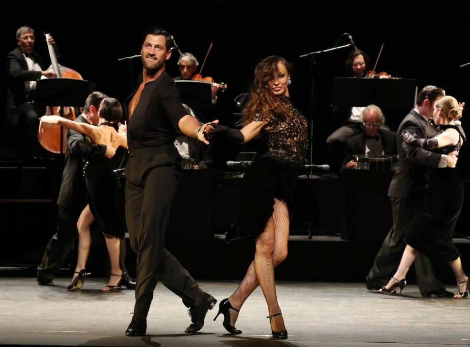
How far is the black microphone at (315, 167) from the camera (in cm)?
1318.2
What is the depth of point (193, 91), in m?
13.47
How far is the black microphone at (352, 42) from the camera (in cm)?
1542.3
